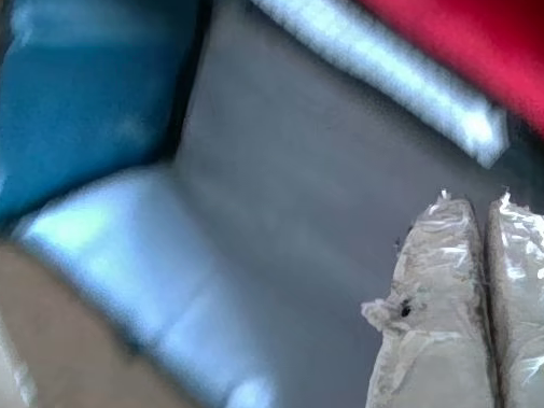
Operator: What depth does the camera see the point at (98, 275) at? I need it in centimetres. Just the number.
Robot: 39.1
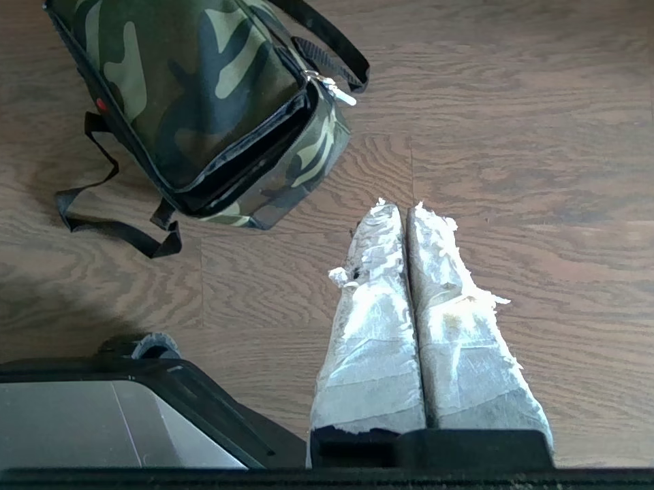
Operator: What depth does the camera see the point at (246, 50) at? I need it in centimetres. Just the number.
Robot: 46.2
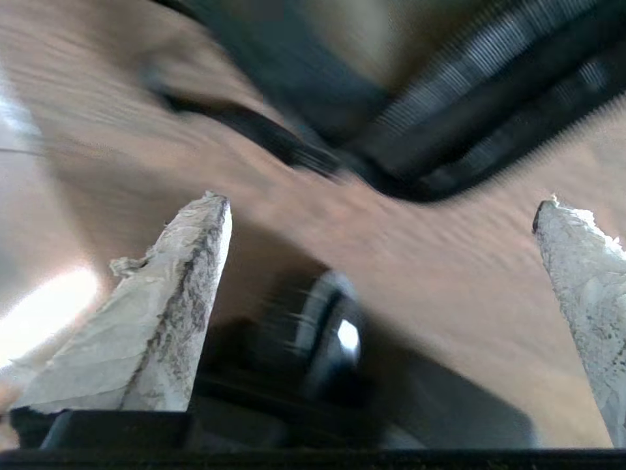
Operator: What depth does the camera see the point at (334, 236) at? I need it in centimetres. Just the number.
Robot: 41.6
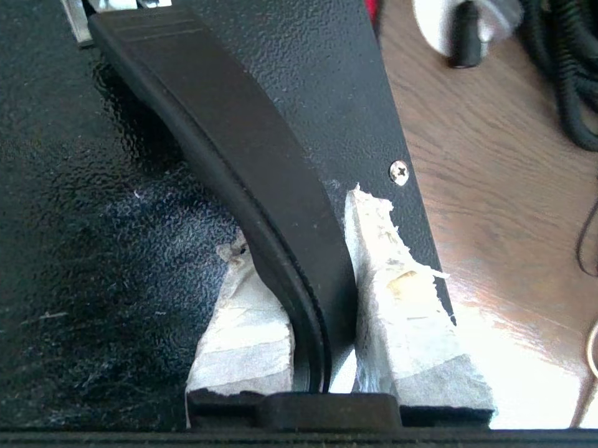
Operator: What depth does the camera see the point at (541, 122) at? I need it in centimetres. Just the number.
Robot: 52.8
